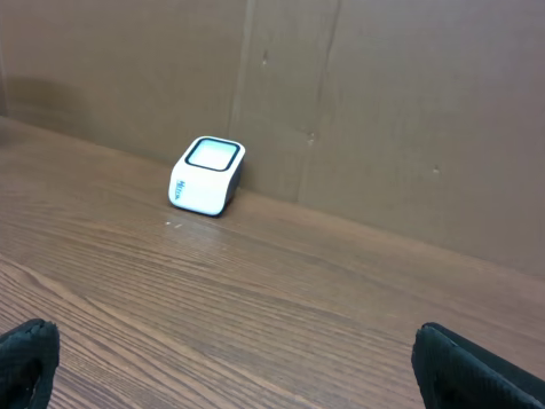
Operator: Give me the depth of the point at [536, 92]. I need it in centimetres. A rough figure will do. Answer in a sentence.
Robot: The camera is separated from the point at [536, 92] by 50 centimetres.
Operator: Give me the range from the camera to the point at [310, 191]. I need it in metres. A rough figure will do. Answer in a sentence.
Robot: From where the picture was taken, the point at [310, 191] is about 0.65 metres away.
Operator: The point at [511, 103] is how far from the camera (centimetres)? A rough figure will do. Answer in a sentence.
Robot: The distance from the camera to the point at [511, 103] is 51 centimetres.
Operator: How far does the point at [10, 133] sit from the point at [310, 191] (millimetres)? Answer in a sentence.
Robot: The distance of the point at [310, 191] from the point at [10, 133] is about 647 millimetres.
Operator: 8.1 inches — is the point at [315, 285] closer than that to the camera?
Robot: No.
